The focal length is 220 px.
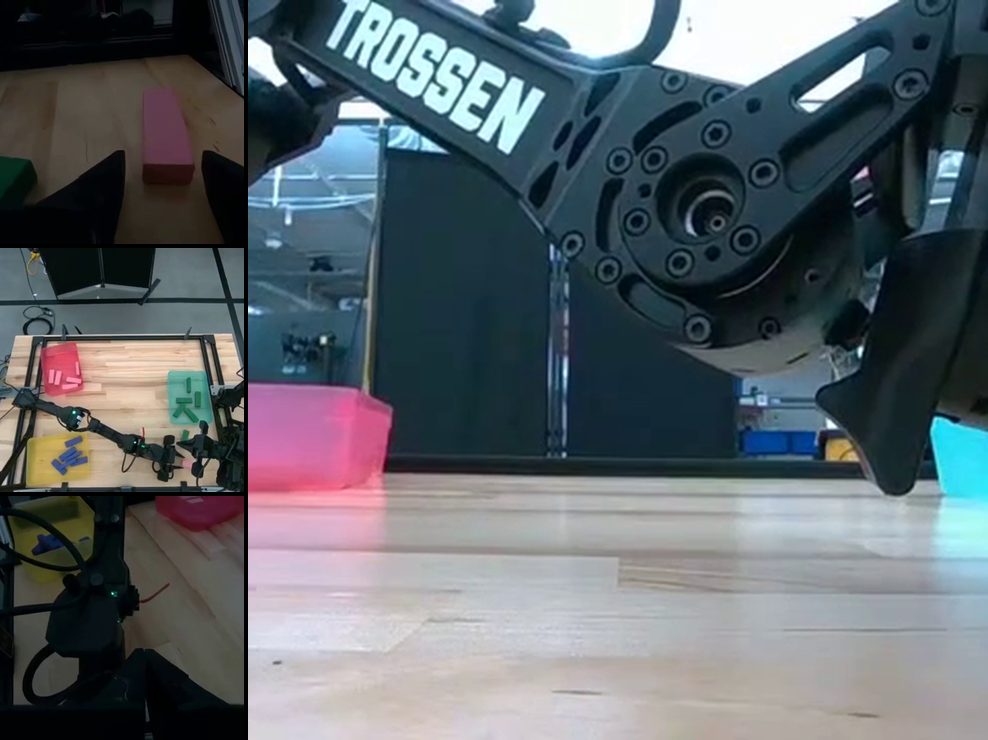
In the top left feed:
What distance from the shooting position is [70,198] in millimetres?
64

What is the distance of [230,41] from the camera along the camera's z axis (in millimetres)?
185

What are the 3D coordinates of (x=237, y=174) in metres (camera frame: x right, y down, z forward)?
(0.041, 0.019, 0.073)

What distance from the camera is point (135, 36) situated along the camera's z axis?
0.275 m

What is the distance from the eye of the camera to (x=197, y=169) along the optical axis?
13.3 cm

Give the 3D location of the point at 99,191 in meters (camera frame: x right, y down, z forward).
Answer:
(-0.007, 0.021, 0.069)

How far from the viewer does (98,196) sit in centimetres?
6.6

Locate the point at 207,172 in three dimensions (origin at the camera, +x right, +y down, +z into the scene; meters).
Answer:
(0.038, 0.023, 0.095)

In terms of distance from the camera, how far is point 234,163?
8.2 centimetres

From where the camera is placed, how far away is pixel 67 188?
0.071 m

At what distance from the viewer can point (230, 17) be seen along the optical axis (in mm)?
186

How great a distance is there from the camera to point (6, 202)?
0.107 metres
